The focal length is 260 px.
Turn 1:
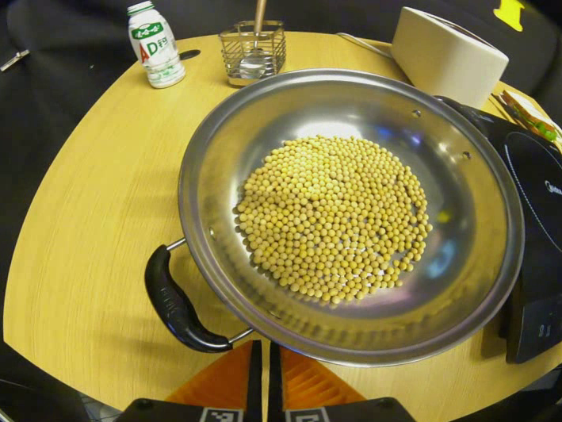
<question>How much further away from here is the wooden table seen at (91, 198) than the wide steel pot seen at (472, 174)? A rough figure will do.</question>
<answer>Roughly 2 in.</answer>
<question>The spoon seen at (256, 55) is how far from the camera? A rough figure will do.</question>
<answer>Roughly 11 in.</answer>
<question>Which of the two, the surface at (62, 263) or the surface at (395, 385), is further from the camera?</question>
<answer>The surface at (62, 263).</answer>
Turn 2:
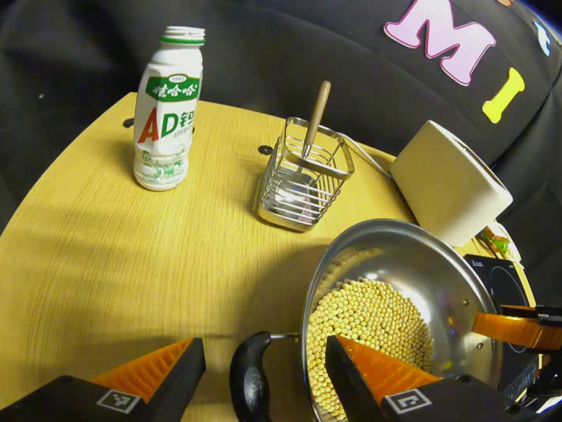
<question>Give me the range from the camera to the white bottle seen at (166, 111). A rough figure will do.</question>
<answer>Roughly 7 in.</answer>
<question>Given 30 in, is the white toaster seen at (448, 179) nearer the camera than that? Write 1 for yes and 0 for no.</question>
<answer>1</answer>
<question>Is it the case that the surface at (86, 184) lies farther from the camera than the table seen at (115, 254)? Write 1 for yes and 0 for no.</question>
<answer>1</answer>
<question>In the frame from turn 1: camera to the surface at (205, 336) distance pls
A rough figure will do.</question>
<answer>Roughly 5 in.</answer>
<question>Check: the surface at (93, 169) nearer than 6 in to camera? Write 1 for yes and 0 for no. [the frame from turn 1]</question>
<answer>0</answer>
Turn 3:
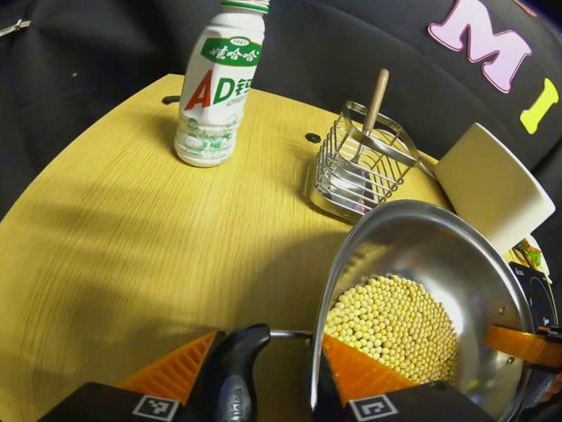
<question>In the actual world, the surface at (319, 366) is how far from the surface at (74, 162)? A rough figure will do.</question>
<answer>Roughly 11 in.</answer>
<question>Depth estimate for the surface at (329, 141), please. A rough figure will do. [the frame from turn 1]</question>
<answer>Roughly 10 in.</answer>
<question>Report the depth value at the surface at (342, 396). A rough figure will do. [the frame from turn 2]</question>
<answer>Roughly 4 in.</answer>
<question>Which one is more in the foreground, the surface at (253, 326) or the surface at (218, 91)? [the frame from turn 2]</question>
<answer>The surface at (253, 326).</answer>
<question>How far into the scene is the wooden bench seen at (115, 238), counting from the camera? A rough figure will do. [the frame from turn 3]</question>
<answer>Roughly 6 in.</answer>
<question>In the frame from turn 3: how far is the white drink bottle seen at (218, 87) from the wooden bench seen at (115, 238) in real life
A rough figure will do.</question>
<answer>Roughly 6 in.</answer>
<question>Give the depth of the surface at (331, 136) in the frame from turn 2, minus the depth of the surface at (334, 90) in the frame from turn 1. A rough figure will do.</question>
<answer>3 in.</answer>
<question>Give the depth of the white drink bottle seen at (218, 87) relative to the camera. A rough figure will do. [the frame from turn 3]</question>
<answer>Roughly 7 in.</answer>
